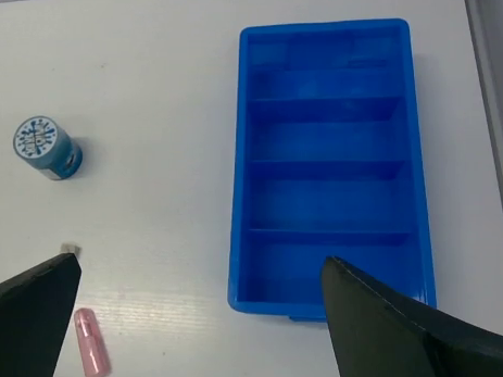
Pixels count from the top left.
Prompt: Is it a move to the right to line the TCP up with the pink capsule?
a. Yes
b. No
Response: b. No

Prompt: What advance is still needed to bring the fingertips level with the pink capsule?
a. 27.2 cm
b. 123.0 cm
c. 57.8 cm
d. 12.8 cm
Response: d. 12.8 cm

